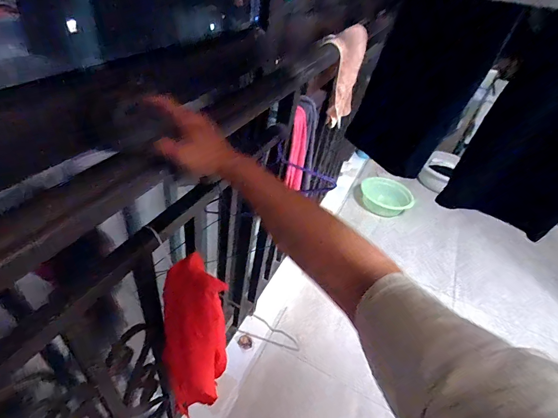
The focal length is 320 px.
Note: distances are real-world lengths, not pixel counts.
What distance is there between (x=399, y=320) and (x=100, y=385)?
0.93 meters

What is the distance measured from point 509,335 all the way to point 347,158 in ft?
5.32

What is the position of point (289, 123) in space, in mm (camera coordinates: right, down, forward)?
(27, -223, 824)

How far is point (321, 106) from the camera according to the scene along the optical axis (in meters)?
1.12

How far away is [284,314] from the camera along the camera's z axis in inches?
61.33

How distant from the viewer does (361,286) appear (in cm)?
35.2

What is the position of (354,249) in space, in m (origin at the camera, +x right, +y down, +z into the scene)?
(0.084, 0.046, 0.364)

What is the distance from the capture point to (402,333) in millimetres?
289

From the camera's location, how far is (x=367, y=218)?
241.8cm

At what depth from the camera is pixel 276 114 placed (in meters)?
0.80

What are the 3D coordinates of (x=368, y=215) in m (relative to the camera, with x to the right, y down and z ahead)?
(0.655, 0.047, 2.386)

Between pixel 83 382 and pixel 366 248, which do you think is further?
pixel 83 382

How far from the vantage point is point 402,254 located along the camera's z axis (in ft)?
9.07

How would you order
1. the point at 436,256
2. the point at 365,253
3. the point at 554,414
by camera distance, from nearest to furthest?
the point at 554,414, the point at 365,253, the point at 436,256

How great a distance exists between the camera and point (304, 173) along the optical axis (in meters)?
0.95

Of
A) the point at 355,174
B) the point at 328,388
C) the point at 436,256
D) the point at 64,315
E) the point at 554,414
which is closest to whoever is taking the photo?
the point at 554,414

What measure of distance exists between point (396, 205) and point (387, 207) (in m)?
0.06

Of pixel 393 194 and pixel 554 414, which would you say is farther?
pixel 393 194

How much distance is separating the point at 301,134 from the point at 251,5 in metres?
0.33

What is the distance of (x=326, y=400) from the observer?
50.12 inches

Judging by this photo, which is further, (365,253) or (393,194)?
(393,194)

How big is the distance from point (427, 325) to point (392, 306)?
33 mm

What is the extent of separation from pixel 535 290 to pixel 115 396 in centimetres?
255.3
